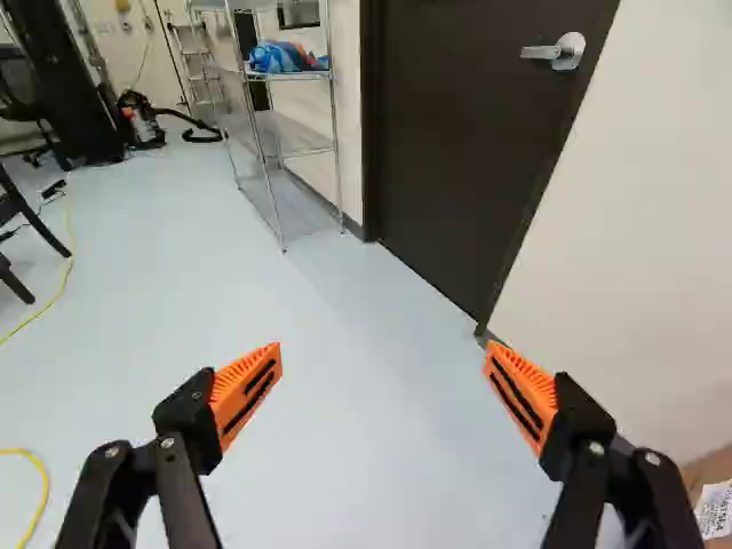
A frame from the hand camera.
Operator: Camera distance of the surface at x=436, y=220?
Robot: 1.142 meters
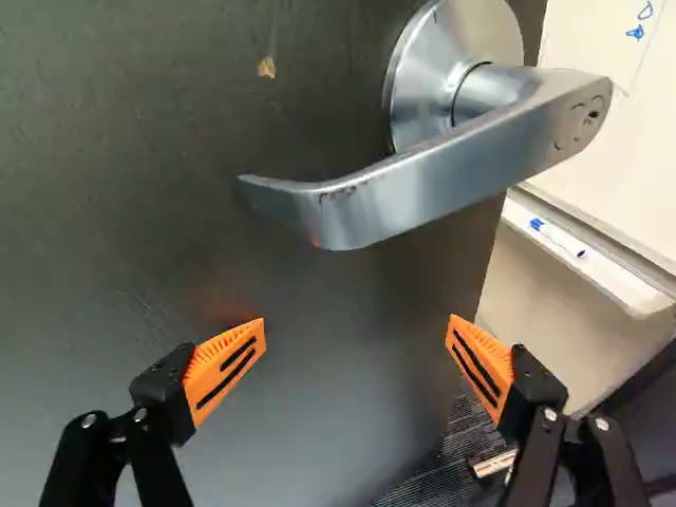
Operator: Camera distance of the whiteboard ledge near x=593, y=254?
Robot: 0.437 meters
